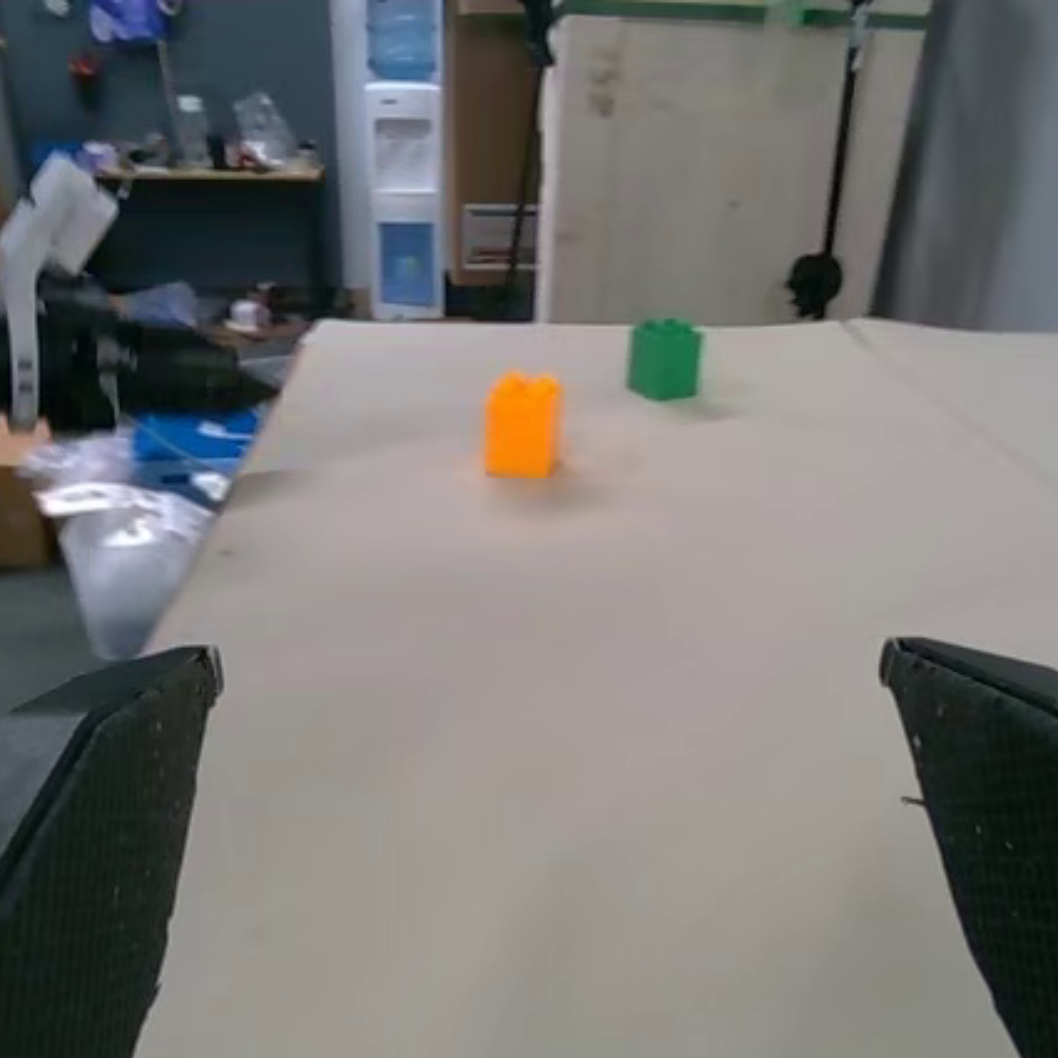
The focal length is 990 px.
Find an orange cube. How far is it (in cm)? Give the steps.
Pixel: (521, 404)
Endpoints: (519, 477), (525, 380)
Size in the image = √((525 − 519)² + (477 − 380)²) = 97 px
Real size ≈ 4.5 cm
Distance = focal length × real size ÷ size in the image = 990 × 4.5 ÷ 97 = 45.9 cm
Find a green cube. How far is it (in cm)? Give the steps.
Pixel: (665, 347)
Endpoints: (664, 319), (664, 399)
Size in the image = 399 − 319 = 80 px
Real size ≈ 4.6 cm
Distance = focal length × real size ÷ size in the image = 990 × 4.6 ÷ 80 = 56.9 cm
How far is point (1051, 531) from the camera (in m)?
0.43
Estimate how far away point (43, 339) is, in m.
0.42
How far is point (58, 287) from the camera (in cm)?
42.5
